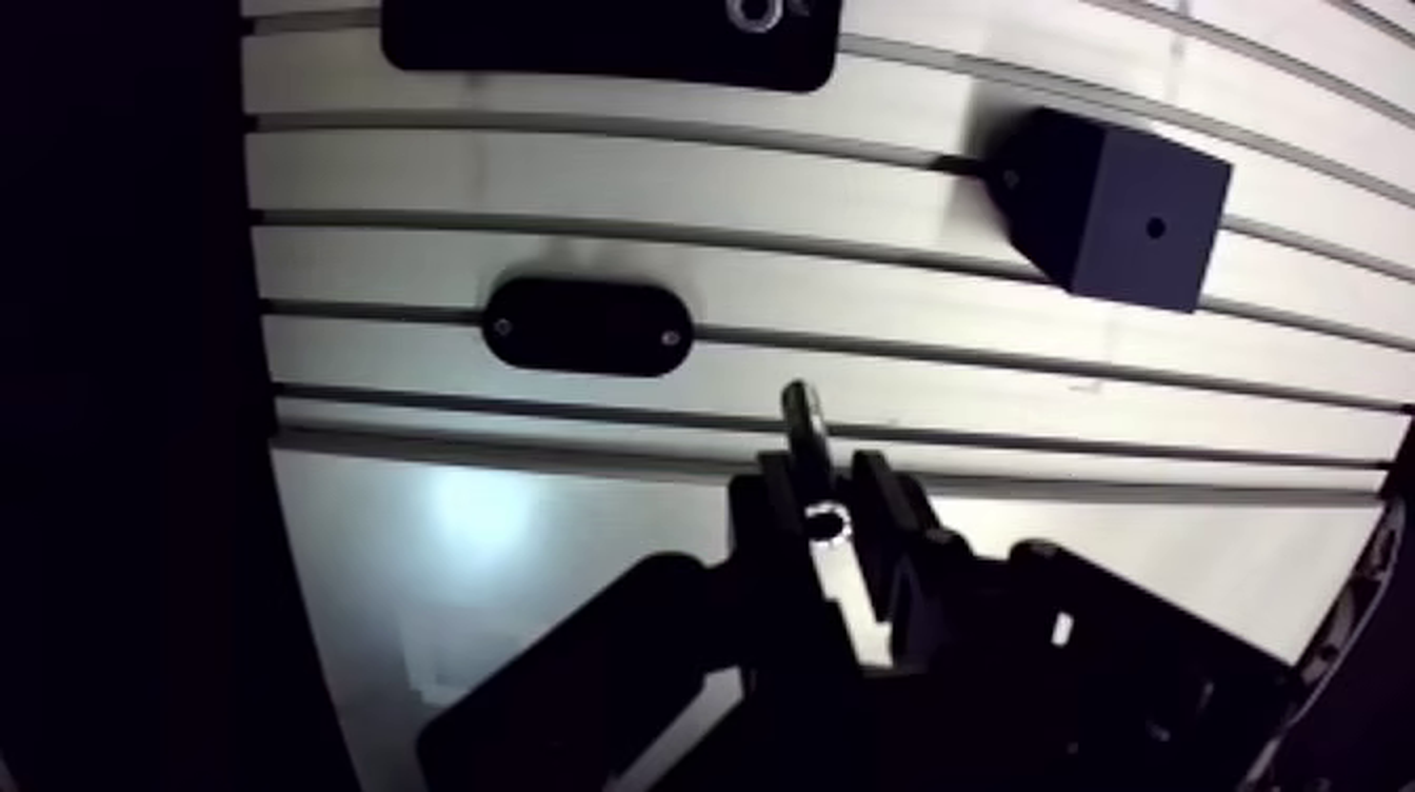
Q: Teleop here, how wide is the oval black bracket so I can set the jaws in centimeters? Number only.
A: 4.5
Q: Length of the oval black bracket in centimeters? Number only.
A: 10.5
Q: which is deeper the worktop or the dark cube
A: worktop
